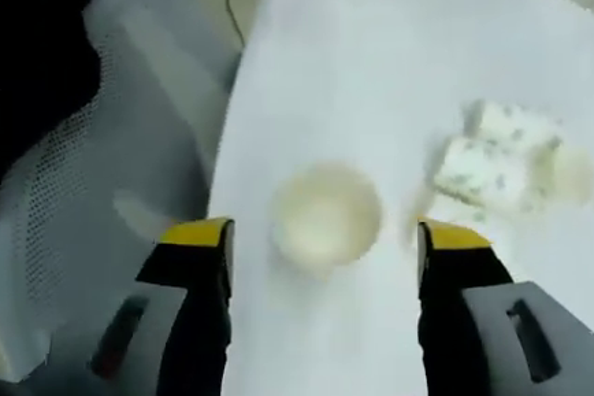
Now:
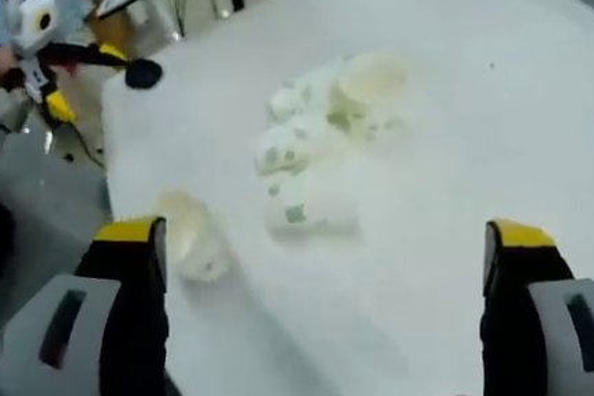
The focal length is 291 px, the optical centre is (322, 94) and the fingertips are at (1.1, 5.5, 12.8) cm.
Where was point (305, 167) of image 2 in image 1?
[486, 215]
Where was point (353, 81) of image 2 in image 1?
[565, 163]
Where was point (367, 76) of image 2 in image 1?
[573, 168]
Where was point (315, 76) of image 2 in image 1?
[533, 120]
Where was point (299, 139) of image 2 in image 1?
[496, 184]
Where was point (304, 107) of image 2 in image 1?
[509, 148]
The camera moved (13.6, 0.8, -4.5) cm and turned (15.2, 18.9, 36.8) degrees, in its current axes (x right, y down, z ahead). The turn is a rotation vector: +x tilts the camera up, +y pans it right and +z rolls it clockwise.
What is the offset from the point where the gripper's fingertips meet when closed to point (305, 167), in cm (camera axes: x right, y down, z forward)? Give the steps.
In image 1: (486, 215)
Lens distortion: too large to triangulate
Depth ≈ 25.3 cm
Right of the camera ≈ -1.5 cm
Down from the camera ≈ 6.5 cm
Offset = (right, down, depth) − fingertips = (-1.5, 6.5, 25.3) − (1.1, 5.5, 12.8) = (-2.6, 1.0, 12.5) cm
Between the fingers? no
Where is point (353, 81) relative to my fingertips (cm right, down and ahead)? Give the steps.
In image 1: (565, 163)
Lens distortion: too large to triangulate
Depth ≈ 30.0 cm
Right of the camera = (x − centre x) × depth / focal length = (353 − 322) × 30.0 / 291 = 3.2 cm
Down from the camera = (y − centre y) × depth / focal length = (81 − 94) × 30.0 / 291 = -1.3 cm
Offset = (right, down, depth) − fingertips = (3.2, -1.3, 30.0) − (1.1, 5.5, 12.8) = (2.1, -6.8, 17.2) cm
Between the fingers? no
